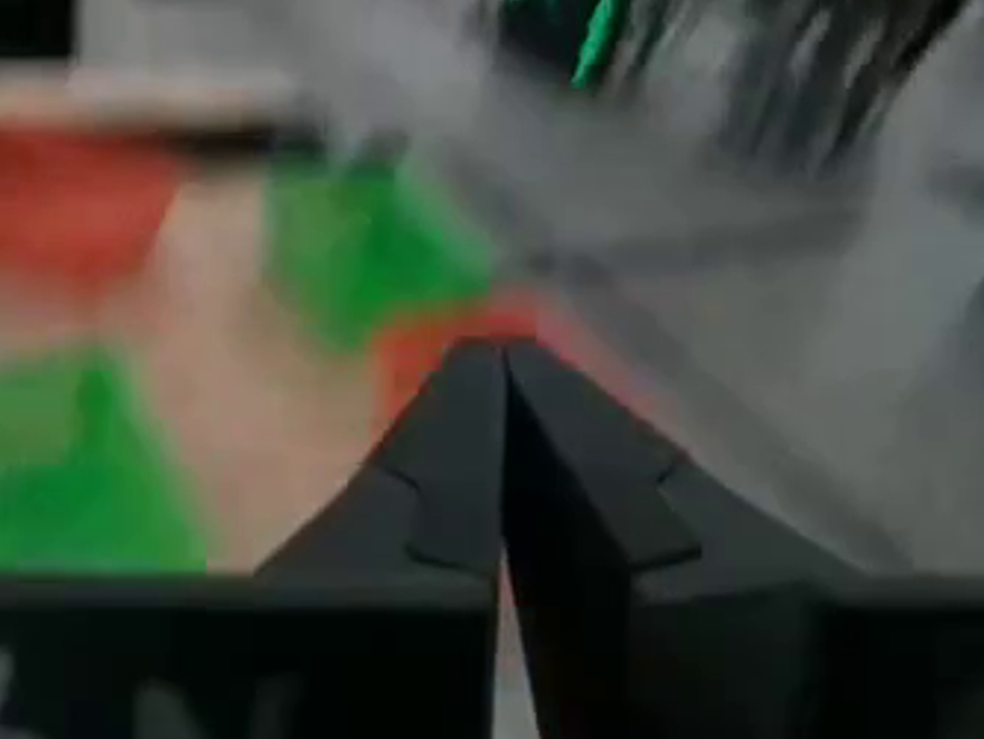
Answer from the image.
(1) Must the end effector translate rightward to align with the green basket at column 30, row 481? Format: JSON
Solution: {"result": false}
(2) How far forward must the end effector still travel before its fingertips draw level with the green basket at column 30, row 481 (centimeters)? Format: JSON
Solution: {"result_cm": 30.1}
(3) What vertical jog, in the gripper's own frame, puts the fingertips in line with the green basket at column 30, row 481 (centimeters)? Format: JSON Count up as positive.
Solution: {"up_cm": -21.8}
